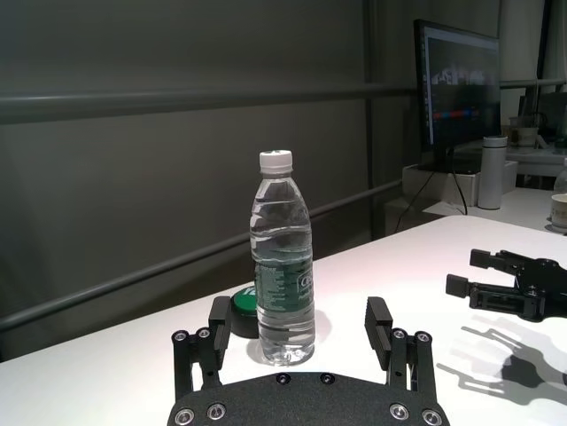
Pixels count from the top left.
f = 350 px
The bottle located at [280, 225]: how wide (inches)?
Answer:
I'd say 2 inches.
Please, the length of the bottle located at [280, 225] (inches)?
Answer:
Around 9 inches long.
Which is at less depth: the bottle located at [280, 225] or the green-topped puck located at [243, 302]?
Answer:
Closer: the bottle
